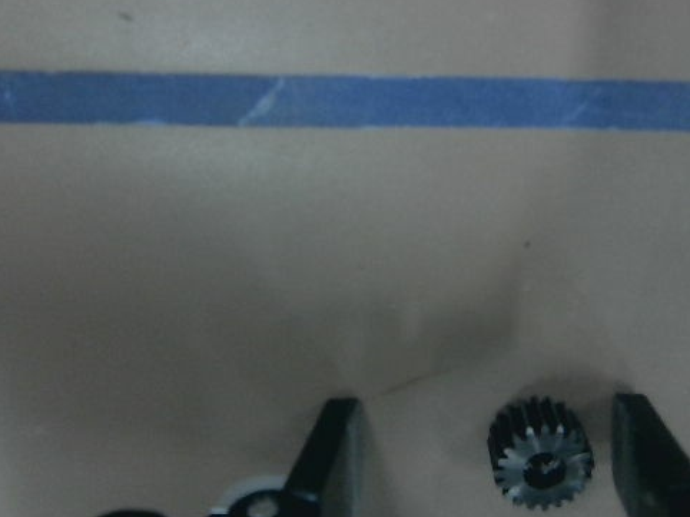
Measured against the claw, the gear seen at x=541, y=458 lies right.
